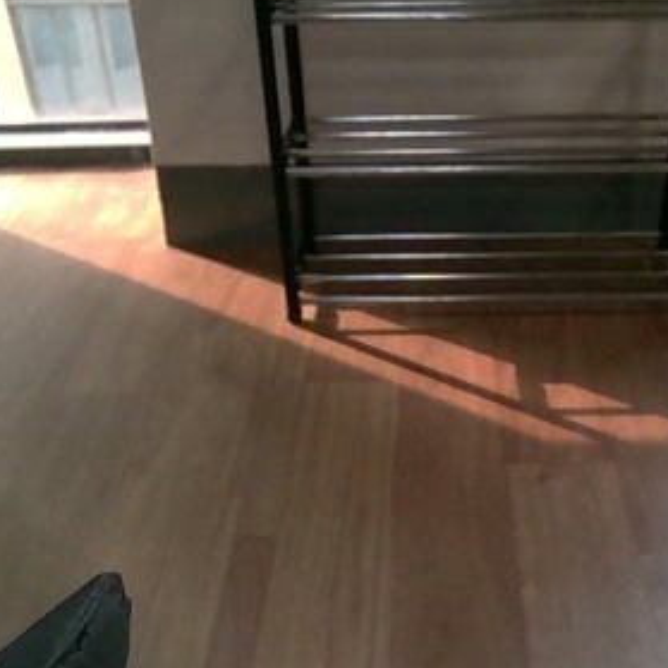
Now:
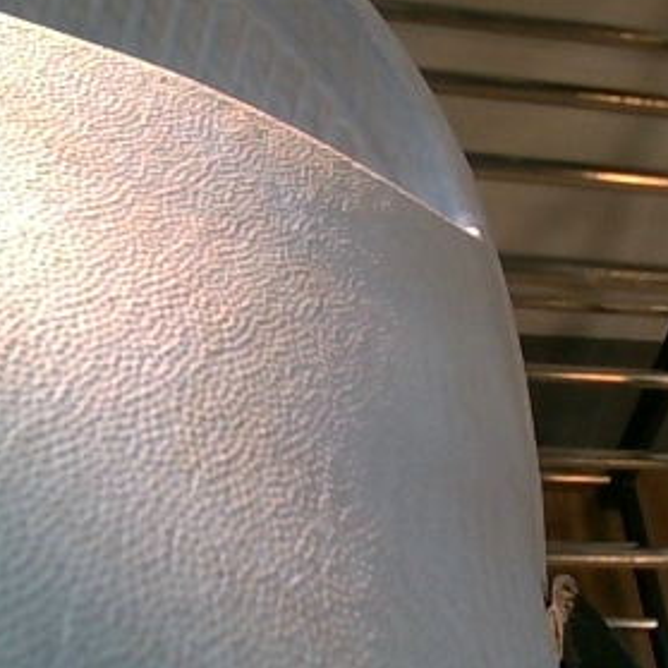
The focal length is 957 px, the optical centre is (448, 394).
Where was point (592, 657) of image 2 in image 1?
on the gripper
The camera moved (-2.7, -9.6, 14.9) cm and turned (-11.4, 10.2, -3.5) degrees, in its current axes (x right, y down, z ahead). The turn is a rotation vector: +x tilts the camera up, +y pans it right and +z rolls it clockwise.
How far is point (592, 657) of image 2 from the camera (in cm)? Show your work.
Same point in image 1: it moves with the camera, so can't triangulate
Depth by eye ≈ 7.9 cm
